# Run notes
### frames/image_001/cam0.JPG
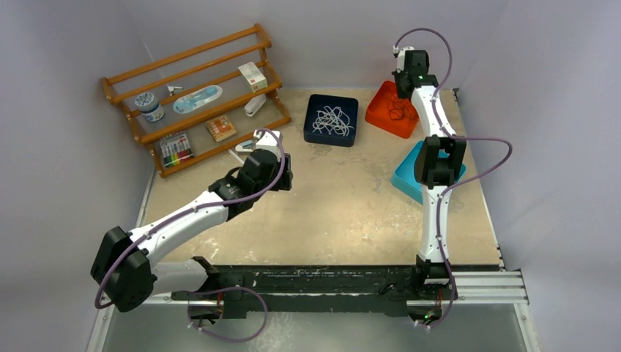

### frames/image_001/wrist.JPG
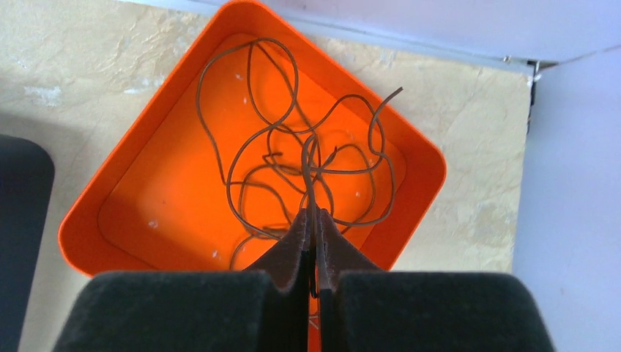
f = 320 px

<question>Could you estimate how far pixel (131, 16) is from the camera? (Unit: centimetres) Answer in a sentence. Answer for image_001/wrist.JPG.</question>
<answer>The estimated depth of pixel (131, 16) from the camera is 21.8 centimeters.</answer>
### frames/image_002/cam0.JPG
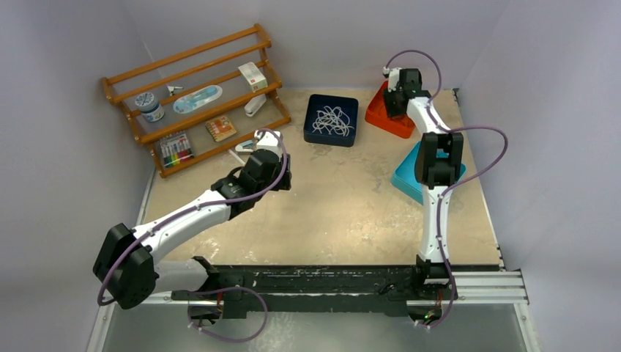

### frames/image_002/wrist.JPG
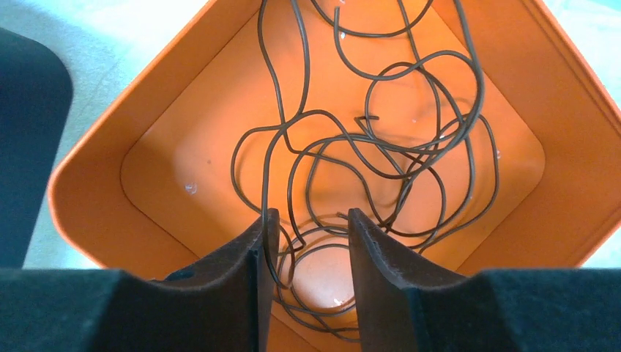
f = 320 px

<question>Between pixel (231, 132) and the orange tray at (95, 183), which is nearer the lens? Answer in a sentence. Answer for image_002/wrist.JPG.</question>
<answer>Of the orange tray at (95, 183) and pixel (231, 132), the lower depth value goes to the orange tray at (95, 183).</answer>
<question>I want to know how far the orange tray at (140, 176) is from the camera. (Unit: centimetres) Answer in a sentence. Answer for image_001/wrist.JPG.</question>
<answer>The orange tray at (140, 176) has a depth from the camera of 22.4 centimeters.</answer>
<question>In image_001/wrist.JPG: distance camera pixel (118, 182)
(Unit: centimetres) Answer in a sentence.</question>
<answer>The scene depth at pixel (118, 182) is 22.0 centimeters.</answer>
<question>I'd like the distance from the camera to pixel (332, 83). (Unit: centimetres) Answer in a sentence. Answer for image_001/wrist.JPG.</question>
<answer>Pixel (332, 83) has a depth from the camera of 23.0 centimeters.</answer>
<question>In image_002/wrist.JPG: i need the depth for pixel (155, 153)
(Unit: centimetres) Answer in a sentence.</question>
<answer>The distance between the lens and pixel (155, 153) is 16.2 centimeters.</answer>
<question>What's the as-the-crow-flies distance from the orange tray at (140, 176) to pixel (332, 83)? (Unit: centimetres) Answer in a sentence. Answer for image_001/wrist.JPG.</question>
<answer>The Euclidean distance from the orange tray at (140, 176) to pixel (332, 83) measures 15.2 centimeters.</answer>
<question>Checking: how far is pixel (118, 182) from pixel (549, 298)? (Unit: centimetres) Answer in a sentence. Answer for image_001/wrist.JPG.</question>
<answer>The actual distance between pixel (118, 182) and pixel (549, 298) is close to 39.8 centimeters.</answer>
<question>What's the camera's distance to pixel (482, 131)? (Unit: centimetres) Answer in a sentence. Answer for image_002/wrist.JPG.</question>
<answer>The estimated depth of pixel (482, 131) from the camera is 18.3 centimeters.</answer>
